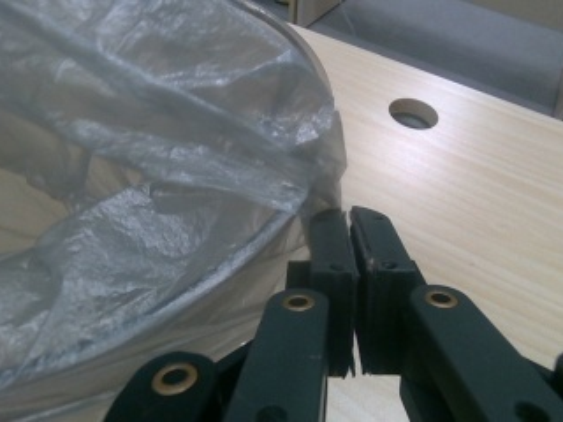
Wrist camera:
- point [358, 44] distance to camera: 173 cm
- closer to viewer point [500, 162] vs point [394, 97]: Point [500, 162]
- farthest of point [180, 69] and point [382, 123]: Point [382, 123]
- deeper of point [366, 262] and point [129, 106]: Point [129, 106]
- point [500, 162] ↔ point [358, 44] distance: 158 cm
- Euclidean point [382, 123]–point [394, 97]: 5 cm
- point-to-point distance point [129, 106]–point [180, 69]: 3 cm
